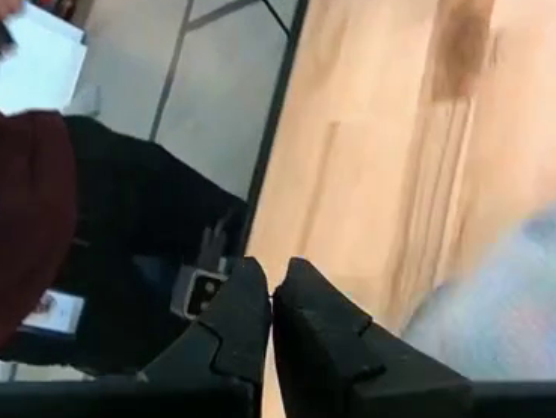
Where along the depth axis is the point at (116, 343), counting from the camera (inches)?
30 in
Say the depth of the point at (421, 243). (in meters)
0.35 m
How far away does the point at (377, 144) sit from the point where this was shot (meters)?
0.41 m
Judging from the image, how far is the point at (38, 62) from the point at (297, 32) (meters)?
3.51 m
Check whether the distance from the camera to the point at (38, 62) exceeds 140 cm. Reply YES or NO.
YES
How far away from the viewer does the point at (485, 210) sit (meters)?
0.33 m
